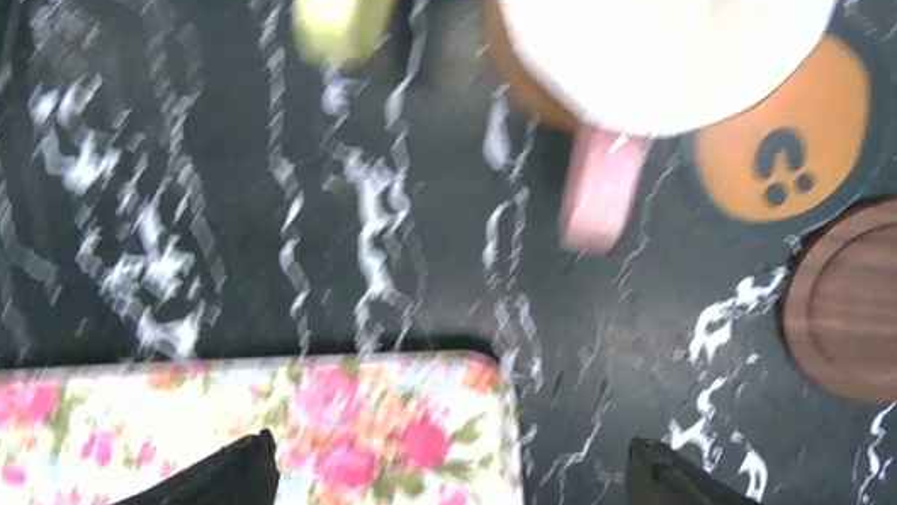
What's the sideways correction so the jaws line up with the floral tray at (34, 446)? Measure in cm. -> Left: 21.5 cm.
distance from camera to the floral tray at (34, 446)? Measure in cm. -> 36.5 cm.
